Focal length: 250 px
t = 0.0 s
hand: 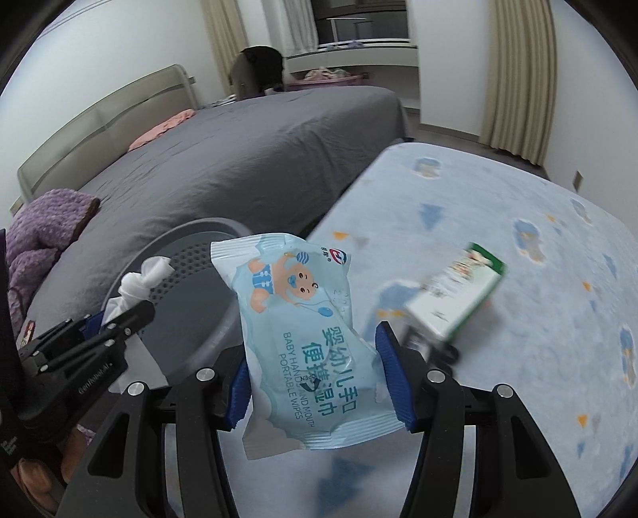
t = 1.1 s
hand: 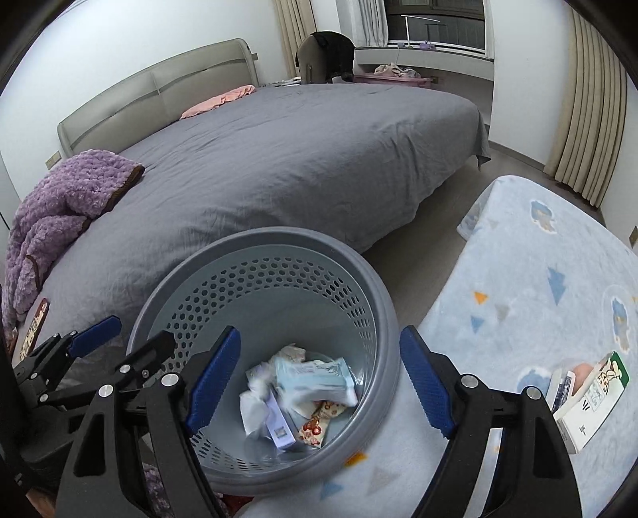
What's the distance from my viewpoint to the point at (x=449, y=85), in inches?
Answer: 64 in.
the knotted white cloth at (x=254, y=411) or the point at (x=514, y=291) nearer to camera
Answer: The point at (x=514, y=291).
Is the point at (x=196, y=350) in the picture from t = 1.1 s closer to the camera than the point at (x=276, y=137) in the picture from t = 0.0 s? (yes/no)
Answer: Yes.
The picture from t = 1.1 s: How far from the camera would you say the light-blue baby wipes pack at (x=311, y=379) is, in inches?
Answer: 12 in.
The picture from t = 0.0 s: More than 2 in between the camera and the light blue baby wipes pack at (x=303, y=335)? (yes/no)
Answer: Yes.
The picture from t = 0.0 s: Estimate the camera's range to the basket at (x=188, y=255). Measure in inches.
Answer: 14 in.
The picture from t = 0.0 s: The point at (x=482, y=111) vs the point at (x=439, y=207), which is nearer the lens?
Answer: The point at (x=439, y=207).
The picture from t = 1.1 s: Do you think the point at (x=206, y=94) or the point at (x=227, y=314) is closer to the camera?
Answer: The point at (x=227, y=314).
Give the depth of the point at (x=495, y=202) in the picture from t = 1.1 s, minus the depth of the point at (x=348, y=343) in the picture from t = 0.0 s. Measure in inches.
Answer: 8 in.
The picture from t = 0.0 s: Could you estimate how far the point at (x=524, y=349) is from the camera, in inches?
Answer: 6 in.
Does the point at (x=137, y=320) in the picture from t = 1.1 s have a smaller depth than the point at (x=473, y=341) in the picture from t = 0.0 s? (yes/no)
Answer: No.
